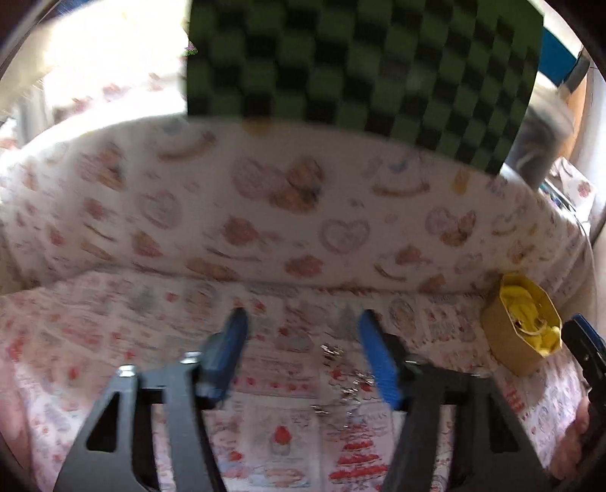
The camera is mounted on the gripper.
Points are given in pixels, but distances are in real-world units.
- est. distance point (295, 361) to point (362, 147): 14.1 cm
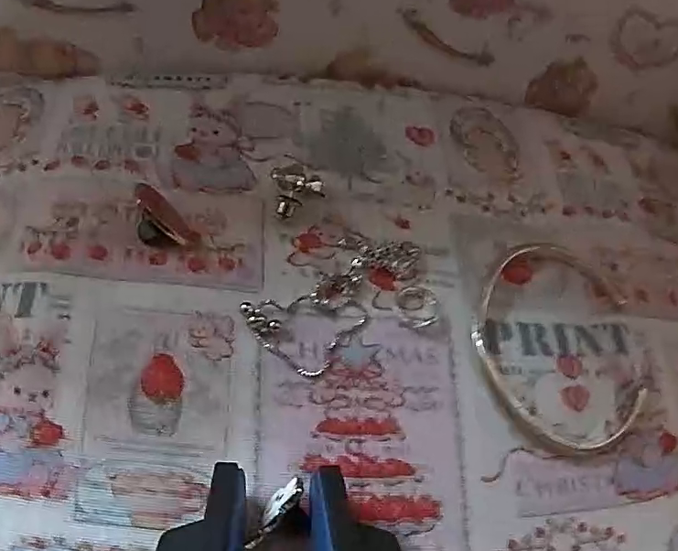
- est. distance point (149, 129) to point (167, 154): 1.3 cm
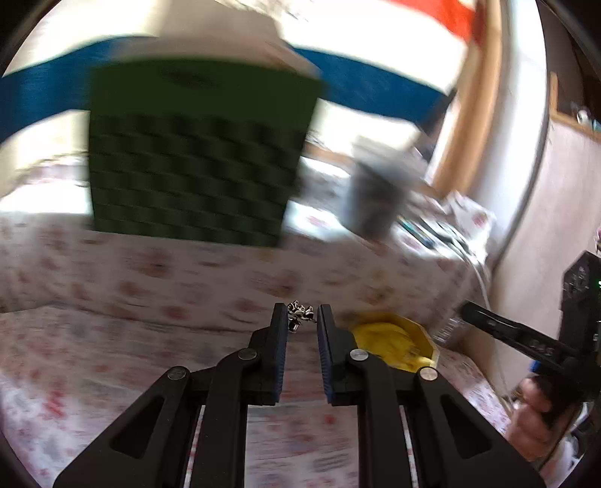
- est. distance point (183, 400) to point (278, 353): 4.0 cm
